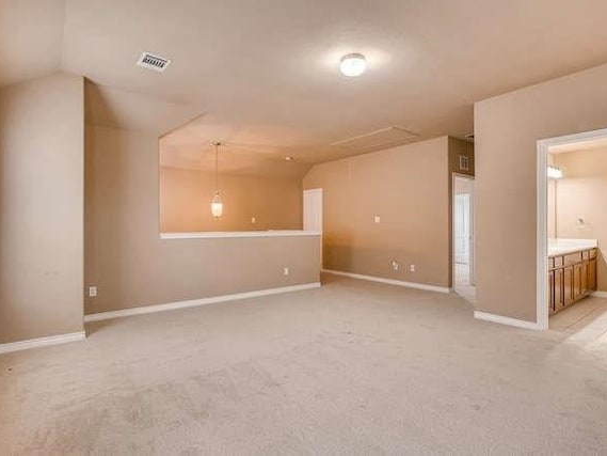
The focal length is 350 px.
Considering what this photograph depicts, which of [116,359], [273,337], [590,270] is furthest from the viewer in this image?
[590,270]

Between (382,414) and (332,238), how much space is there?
5971mm

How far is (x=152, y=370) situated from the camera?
2.82 m

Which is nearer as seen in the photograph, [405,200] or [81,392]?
[81,392]

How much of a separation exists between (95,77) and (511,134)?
14.7 feet

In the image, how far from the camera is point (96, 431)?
1.98 m

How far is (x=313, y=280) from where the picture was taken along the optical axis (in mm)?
6395

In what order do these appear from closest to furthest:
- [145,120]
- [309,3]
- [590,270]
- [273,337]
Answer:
[309,3]
[273,337]
[145,120]
[590,270]

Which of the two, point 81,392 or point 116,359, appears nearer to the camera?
point 81,392

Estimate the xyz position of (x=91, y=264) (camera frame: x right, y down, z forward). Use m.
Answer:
(-2.67, 0.46, 4.38)

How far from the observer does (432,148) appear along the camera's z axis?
6.01m

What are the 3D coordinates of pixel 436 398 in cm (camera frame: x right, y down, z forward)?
(89, 115, 234)

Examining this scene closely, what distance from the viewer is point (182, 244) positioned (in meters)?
5.01

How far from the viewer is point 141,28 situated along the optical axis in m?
2.60

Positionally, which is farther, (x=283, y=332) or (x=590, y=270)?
(x=590, y=270)

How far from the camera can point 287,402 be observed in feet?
7.56

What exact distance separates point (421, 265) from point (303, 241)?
215 cm

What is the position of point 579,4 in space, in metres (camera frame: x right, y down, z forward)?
(1.84, -1.49, 2.33)

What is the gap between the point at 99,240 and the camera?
14.6 feet

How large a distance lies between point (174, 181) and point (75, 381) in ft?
17.2

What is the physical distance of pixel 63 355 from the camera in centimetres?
312

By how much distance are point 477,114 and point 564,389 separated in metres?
3.08

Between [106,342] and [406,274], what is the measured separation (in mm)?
4898
